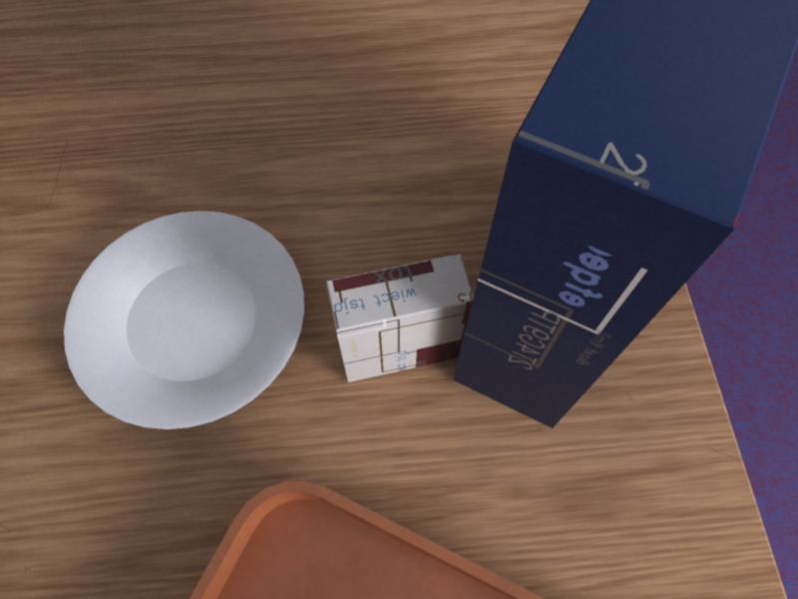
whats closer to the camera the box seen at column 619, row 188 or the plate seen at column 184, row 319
box
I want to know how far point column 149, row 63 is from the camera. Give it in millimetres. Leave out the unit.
483
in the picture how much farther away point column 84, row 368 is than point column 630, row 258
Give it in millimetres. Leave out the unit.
166
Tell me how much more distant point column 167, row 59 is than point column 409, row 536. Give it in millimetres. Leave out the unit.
174
